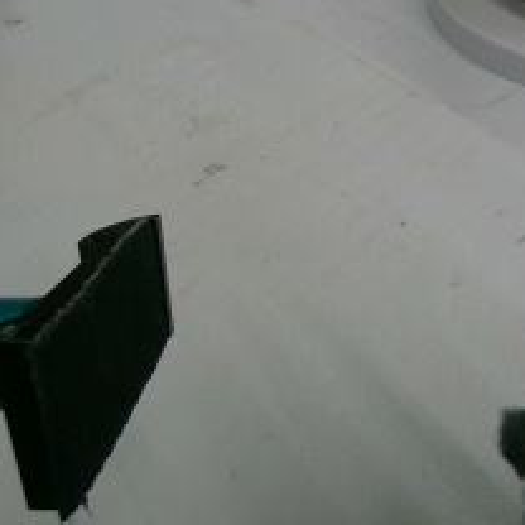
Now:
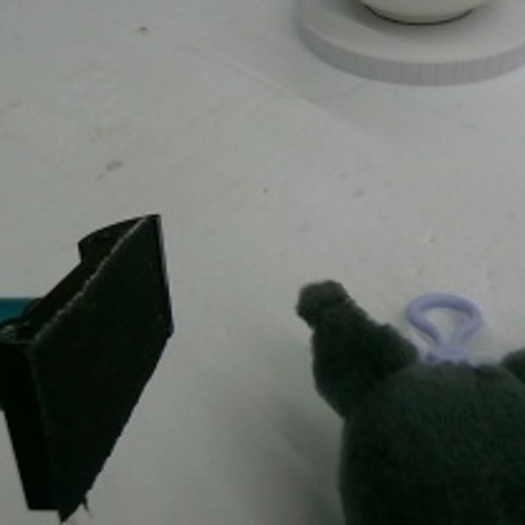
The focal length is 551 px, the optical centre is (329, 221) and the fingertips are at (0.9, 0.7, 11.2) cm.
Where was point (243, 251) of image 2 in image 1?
[378, 304]
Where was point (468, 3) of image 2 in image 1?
out of view
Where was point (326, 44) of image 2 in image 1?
[469, 34]
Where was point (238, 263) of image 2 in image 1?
[372, 321]
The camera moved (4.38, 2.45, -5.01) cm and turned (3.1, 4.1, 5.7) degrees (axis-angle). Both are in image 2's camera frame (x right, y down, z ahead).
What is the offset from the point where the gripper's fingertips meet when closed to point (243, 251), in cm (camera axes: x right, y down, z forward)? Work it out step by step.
Same point in image 1: (378, 304)
Lens distortion: small
Without the rotation = (378, 304) rotated by (-3.1, -4.1, -5.7) degrees = (348, 331)
Disparity in x = 348 − 243 = 105 px
Pixels from centre = 348 − 329 = 19 px
Depth = (focal length × move right − pixels from centre × move ahead) ÷ disparity = (551 × 4.38 − 19 × (-5.01)) ÷ 105 = (2413.38 − (-95.19)) ÷ 105 = 2508.57 ÷ 105 = 23.9 cm
Right of the camera = (x − centre x) × depth ÷ focal length = (243 − 329) × 23.9 ÷ 551 = -3.7 cm
Down from the camera = (y − centre y) × depth ÷ focal length = (251 − 221) × 23.9 ÷ 551 = 1.3 cm
Offset = (right, down, depth) − fingertips = (-3.7, 1.3, 23.9) − (0.9, 0.7, 11.2) = (-4.6, 0.6, 12.7) cm
Between the fingers? no
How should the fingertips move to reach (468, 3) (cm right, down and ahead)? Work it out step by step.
Same point in image 1: out of view, so can't triangulate
Depth by eye ≈ 31.6 cm
Right of the camera = (x − centre x) × depth ÷ focal length = (468 − 329) × 31.6 ÷ 551 = 8.0 cm
Down from the camera = (y − centre y) × depth ÷ focal length = (3 − 221) × 31.6 ÷ 551 = -12.5 cm
Offset = (right, down, depth) − fingertips = (8.0, -12.5, 31.6) − (0.9, 0.7, 11.2) = (7.1, -13.2, 20.4) cm
Between the fingers? no
